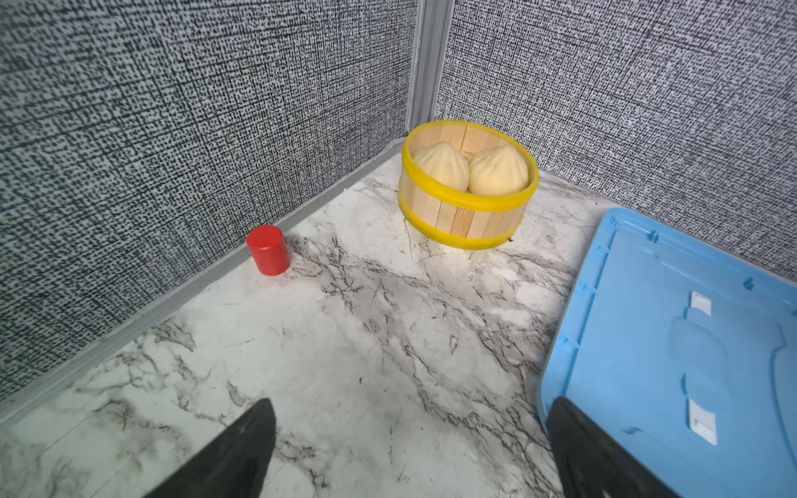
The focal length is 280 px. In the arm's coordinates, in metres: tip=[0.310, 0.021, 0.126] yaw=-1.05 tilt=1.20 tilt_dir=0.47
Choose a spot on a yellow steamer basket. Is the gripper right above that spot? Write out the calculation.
Yellow steamer basket: pixel (463, 220)
Where the gripper would land: (383, 469)
Gap right in the picture ≈ 0.071 m
Gap up in the picture ≈ 0.198 m
Picture right, in the arm's axes = (cos(yaw), sin(yaw)) = (cos(-1.05), sin(-1.05)) = (0.498, -0.867)
Picture up, in the arm's axes = (-sin(yaw), cos(yaw)) = (0.867, 0.498)
Move = gap right · picture right + gap up · picture up = 0.071 · (0.498, -0.867) + 0.198 · (0.867, 0.498) = (0.207, 0.037) m
New position = tip + move = (0.310, 0.021) + (0.207, 0.037) = (0.517, 0.058) m
Distance to move = √(0.207² + 0.037²) = 0.210 m
Lined up (within 0.02 m)? 0.210 ≥ 0.02, so no
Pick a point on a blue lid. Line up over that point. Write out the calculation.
Blue lid: pixel (673, 355)
Where the gripper would land: (383, 469)
Gap right in the picture ≈ 0.266 m
Gap up in the picture ≈ 0.082 m
Picture right, in the arm's axes = (cos(yaw), sin(yaw)) = (cos(-1.05), sin(-1.05)) = (0.498, -0.867)
Picture up, in the arm's axes = (-sin(yaw), cos(yaw)) = (0.867, 0.498)
Move = gap right · picture right + gap up · picture up = 0.266 · (0.498, -0.867) + 0.082 · (0.867, 0.498) = (0.204, -0.190) m
New position = tip + move = (0.310, 0.021) + (0.204, -0.190) = (0.514, -0.169) m
Distance to move = √(0.204² + (-0.190)²) = 0.279 m
Lined up already (within 0.02 m)? 0.279 ≥ 0.02, so no
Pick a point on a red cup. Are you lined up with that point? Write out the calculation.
Red cup: pixel (264, 239)
Where the gripper would land: (383, 469)
Gap right in the picture ≈ -0.117 m
Gap up in the picture ≈ 0.151 m
Picture right, in the arm's axes = (cos(yaw), sin(yaw)) = (cos(-1.05), sin(-1.05)) = (0.498, -0.867)
Picture up, in the arm's axes = (-sin(yaw), cos(yaw)) = (0.867, 0.498)
Move = gap right · picture right + gap up · picture up = -0.117 · (0.498, -0.867) + 0.151 · (0.867, 0.498) = (0.073, 0.177) m
New position = tip + move = (0.310, 0.021) + (0.073, 0.177) = (0.383, 0.198) m
Distance to move = √(0.073² + 0.177²) = 0.191 m
Lined up (within 0.02 m)? 0.191 ≥ 0.02, so no
